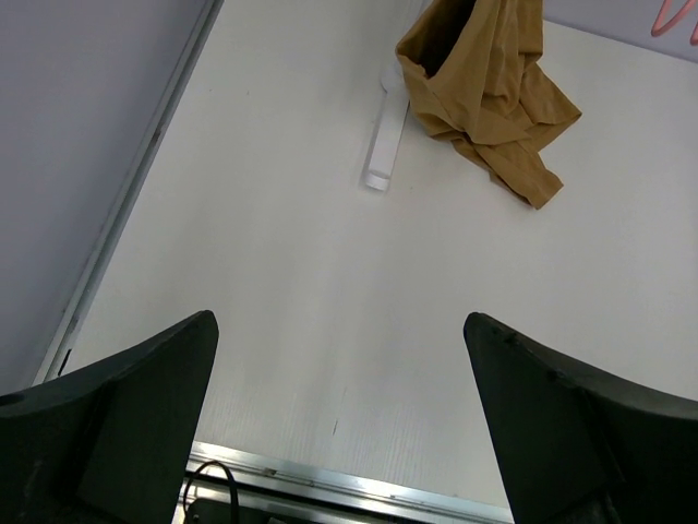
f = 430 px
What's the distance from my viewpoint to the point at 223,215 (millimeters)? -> 496 millimeters
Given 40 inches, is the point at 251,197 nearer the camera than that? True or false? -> true
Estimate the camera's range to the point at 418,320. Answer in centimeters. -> 48.6 centimeters
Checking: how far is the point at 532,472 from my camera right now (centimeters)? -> 9.8 centimeters
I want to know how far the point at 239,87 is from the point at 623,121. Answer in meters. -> 0.553 meters
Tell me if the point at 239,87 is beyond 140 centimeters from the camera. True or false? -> false
